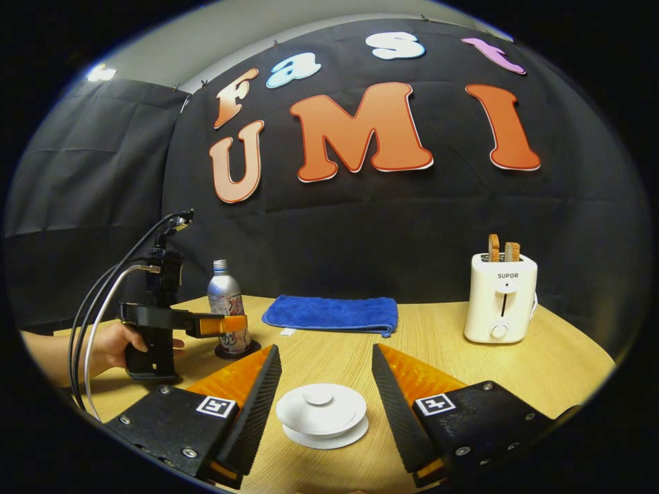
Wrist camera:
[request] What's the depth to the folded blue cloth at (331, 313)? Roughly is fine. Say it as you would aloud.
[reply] Forty-nine centimetres.
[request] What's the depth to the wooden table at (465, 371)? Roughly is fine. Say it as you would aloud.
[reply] Twenty-two centimetres.
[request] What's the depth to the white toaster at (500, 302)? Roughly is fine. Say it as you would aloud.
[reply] Twenty-eight centimetres.
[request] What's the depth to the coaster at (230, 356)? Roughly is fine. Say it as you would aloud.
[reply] Thirty-two centimetres.
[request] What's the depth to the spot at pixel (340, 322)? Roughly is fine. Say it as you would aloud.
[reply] Forty-five centimetres.
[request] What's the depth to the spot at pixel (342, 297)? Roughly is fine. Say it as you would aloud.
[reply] Sixty-seven centimetres.
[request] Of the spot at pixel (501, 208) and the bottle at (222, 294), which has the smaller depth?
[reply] The bottle at (222, 294).
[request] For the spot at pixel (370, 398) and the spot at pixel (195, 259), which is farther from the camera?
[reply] The spot at pixel (195, 259).
